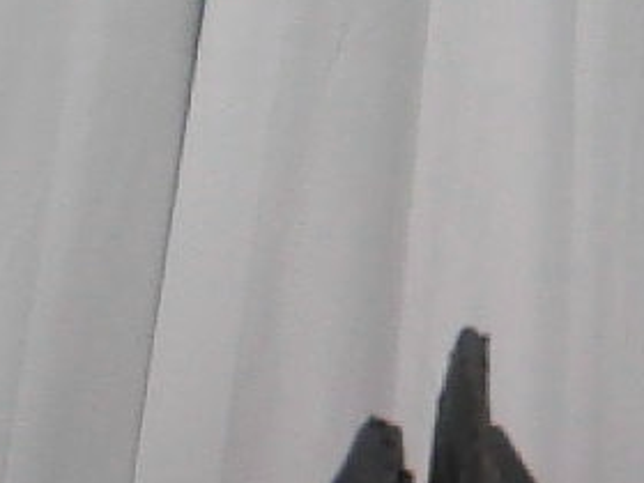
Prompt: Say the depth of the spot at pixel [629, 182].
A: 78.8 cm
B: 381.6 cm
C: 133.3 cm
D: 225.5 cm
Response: A: 78.8 cm

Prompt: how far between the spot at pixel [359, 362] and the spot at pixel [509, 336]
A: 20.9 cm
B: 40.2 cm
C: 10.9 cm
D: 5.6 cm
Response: C: 10.9 cm

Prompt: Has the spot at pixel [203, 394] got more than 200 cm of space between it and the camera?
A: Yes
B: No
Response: B: No

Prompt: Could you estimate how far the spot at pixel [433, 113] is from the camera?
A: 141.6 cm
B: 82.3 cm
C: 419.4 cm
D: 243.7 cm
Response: B: 82.3 cm

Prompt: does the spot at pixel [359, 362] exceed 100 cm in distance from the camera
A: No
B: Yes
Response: A: No

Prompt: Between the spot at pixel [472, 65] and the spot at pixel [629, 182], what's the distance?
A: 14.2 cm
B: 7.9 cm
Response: A: 14.2 cm

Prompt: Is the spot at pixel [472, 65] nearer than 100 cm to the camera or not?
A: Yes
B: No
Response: A: Yes

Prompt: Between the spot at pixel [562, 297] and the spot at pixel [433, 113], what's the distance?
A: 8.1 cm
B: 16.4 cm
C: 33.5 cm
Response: B: 16.4 cm

